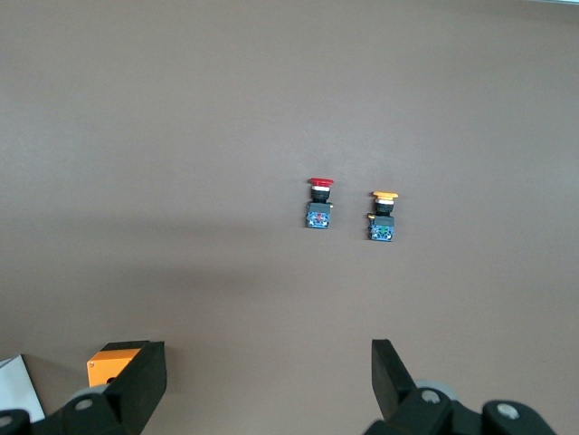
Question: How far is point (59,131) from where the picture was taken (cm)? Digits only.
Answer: 54.4

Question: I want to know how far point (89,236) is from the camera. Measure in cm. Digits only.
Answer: 56.0

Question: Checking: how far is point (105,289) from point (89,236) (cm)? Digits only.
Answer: 8.9

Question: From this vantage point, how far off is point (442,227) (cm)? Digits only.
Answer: 57.7

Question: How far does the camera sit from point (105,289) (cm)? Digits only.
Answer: 56.8

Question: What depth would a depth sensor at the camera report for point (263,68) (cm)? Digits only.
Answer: 54.3

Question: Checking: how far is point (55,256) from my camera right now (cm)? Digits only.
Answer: 56.1

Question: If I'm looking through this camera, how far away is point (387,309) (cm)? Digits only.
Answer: 58.7

